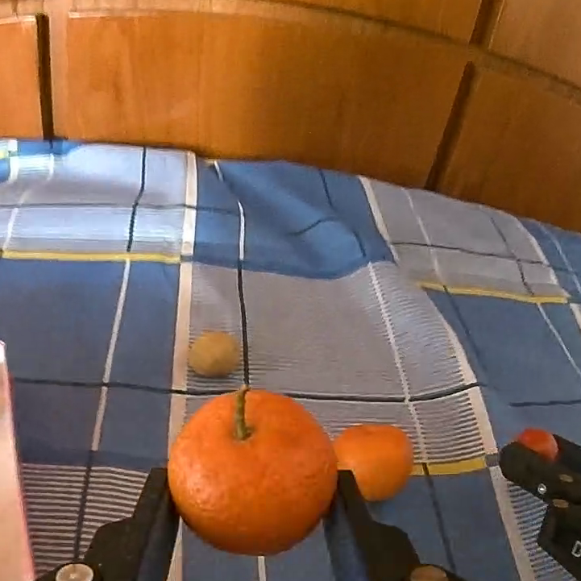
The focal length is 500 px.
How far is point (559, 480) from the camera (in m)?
0.175
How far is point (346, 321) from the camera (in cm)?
31.4
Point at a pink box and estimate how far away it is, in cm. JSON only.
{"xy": [3, 438], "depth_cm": 21.7}
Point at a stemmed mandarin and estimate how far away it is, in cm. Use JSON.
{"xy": [251, 481], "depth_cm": 9.7}
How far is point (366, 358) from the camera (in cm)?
29.4
